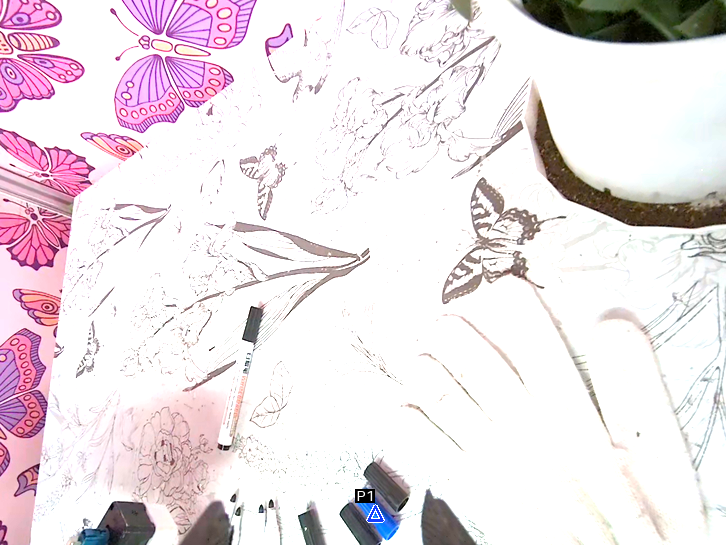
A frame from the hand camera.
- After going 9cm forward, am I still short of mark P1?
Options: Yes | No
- Yes
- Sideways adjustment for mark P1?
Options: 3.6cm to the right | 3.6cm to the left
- 3.6cm to the right
